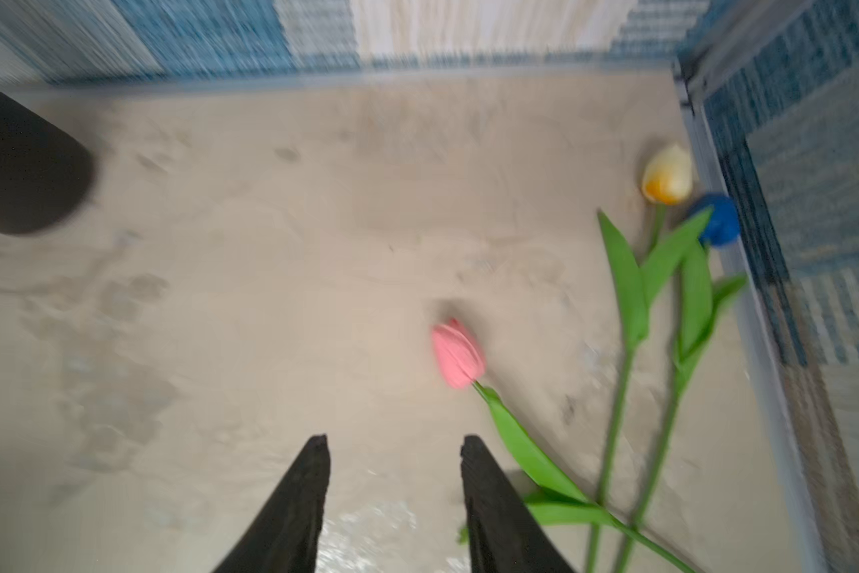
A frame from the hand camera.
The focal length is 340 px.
Lengthwise, the cream-orange tulip at (667, 175) comes in at around 5 cm.
The range from the camera to the cream-orange tulip at (667, 175) is 27 cm.
The loose blue tulip at (716, 226) lies at a distance from the cream-orange tulip at (667, 175) of about 5 cm.
